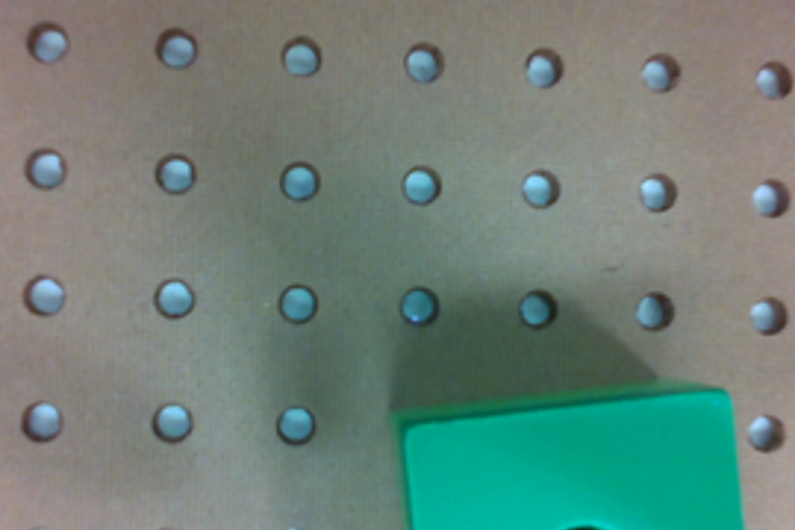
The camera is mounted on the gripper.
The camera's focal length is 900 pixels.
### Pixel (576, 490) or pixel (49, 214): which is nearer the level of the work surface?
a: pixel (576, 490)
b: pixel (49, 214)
b

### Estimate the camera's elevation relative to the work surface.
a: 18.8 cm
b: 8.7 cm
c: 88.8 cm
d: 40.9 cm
a

